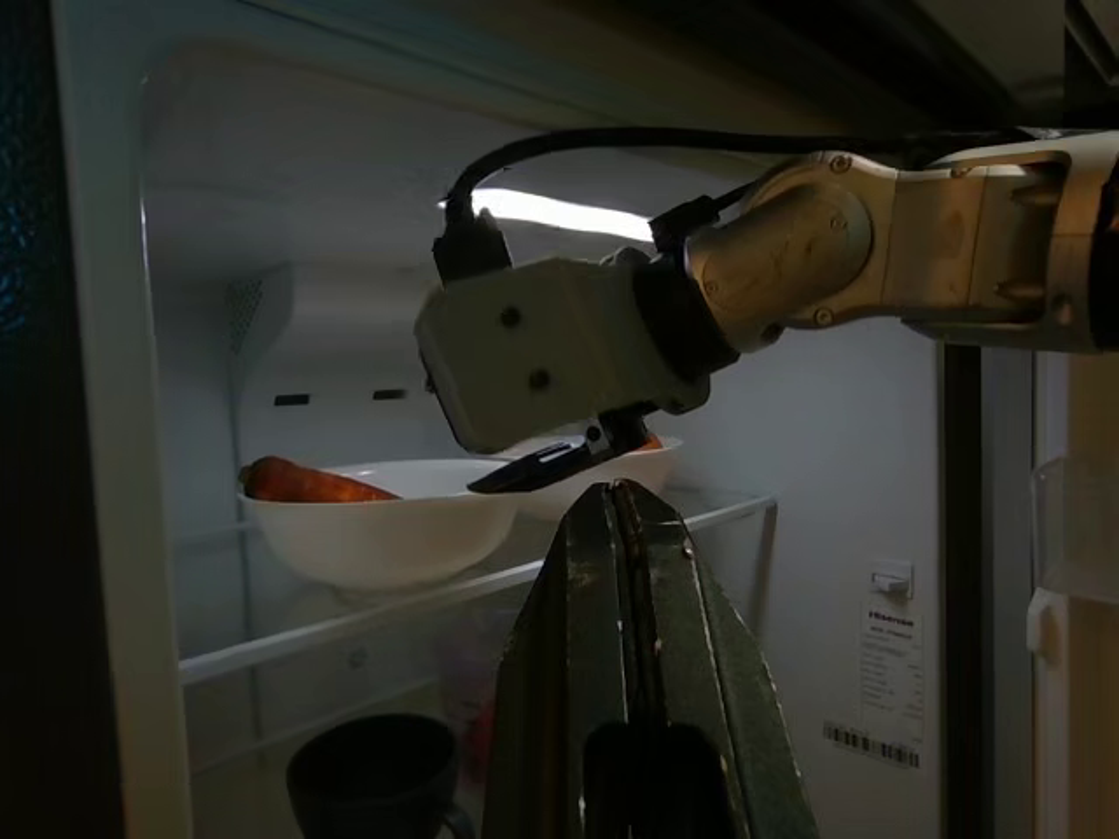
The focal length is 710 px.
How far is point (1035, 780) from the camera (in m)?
0.429
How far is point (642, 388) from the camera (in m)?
0.229
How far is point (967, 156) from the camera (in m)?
0.211
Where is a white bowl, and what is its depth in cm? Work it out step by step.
Pixel: (362, 546)
Endpoints: (266, 540), (516, 509)
Apparent size = sqrt((516 - 266)^2 + (540 - 509)^2) = 252 px
Real size ≈ 12.4 cm
Distance = focal length * real size / apparent size = 710 * 12.4 / 252 = 34.9 cm
